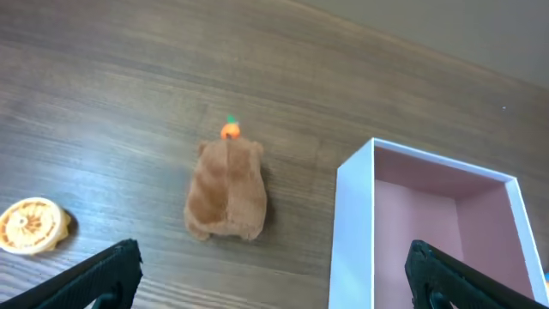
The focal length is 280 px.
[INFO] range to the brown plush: 10 in
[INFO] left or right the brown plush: left
